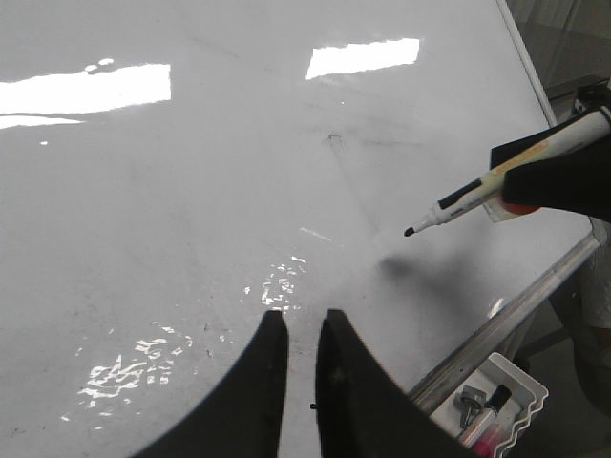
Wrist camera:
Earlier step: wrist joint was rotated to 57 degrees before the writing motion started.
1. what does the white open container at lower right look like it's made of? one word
Plastic
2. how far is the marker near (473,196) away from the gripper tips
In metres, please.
0.213 meters
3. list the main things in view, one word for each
whiteboard, marker, gripper, tray
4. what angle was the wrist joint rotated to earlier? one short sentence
The wrist joint was rotated to 57 degrees.
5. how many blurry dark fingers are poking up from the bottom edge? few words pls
Two fingers
